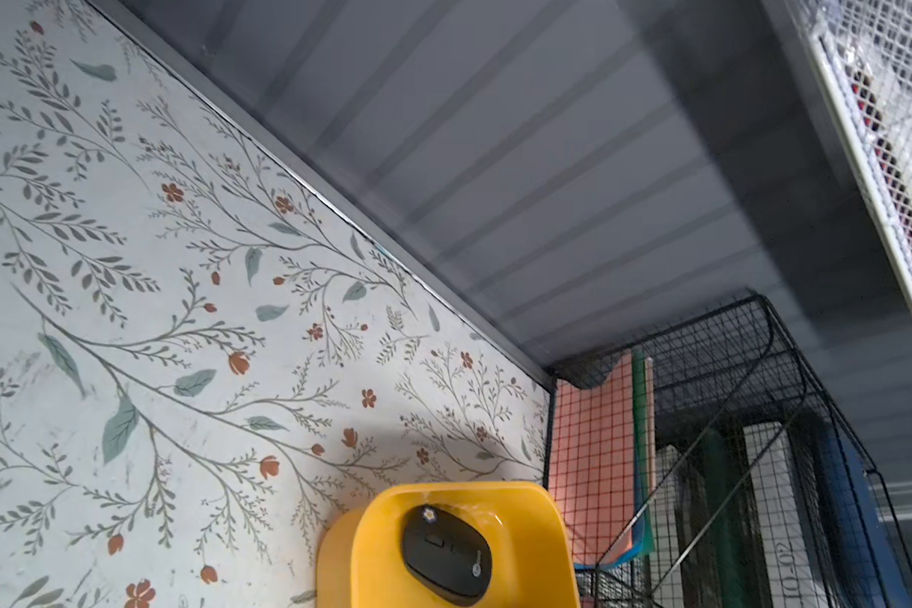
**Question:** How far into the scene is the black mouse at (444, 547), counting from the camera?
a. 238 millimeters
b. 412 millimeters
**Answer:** b

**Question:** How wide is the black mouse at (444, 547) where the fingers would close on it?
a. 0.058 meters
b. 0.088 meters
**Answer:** a

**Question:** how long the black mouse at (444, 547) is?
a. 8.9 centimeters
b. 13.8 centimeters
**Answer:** a

